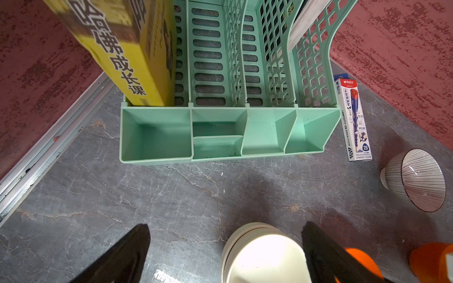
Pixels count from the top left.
Give me the in-plane correction for aiming the gripper at the mint-green plastic file rack at x=250, y=111. In mm, please. right by 39 and up by 16
If the end effector travels 310 mm straight along where it's pointed, does it stop short of the mint-green plastic file rack at x=250, y=111? no
